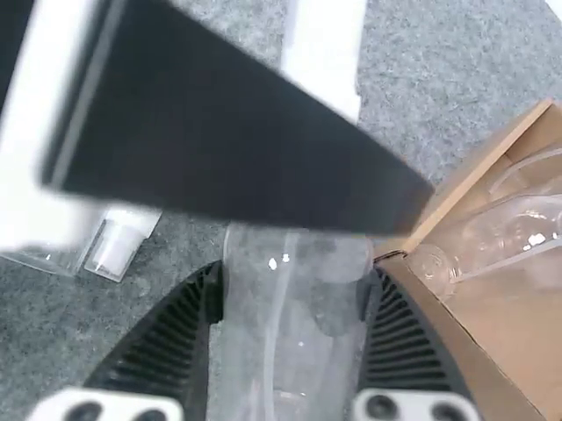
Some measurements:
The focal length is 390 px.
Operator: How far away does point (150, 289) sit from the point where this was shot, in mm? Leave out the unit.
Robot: 192
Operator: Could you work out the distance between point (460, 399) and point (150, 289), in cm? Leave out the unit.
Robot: 15.2
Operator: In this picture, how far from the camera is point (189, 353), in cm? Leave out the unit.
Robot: 9.2
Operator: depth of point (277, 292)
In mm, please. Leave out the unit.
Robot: 113
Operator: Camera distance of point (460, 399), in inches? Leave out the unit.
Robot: 3.1
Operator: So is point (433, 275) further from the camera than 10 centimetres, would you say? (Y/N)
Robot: Y
